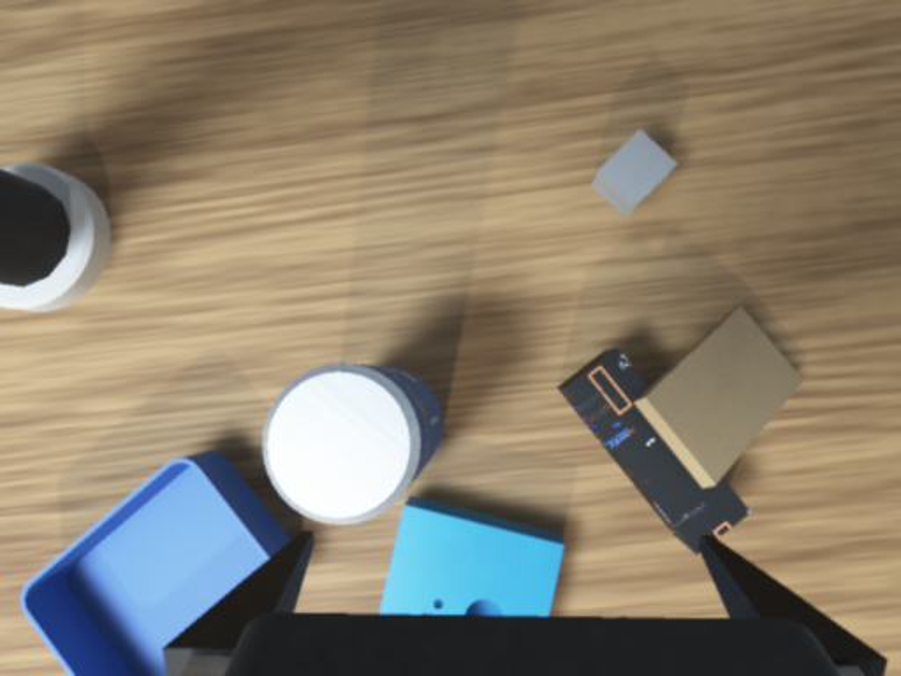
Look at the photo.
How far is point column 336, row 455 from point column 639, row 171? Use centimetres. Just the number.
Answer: 22.5
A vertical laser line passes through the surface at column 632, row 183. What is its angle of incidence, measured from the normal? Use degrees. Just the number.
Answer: 1
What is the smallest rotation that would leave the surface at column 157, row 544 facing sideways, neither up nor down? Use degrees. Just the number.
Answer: 90
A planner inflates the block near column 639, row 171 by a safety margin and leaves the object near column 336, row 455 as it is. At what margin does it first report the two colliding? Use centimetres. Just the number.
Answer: 15.4
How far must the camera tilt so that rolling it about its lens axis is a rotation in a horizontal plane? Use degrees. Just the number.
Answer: 5
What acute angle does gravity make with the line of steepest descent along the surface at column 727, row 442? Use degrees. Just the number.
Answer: 61
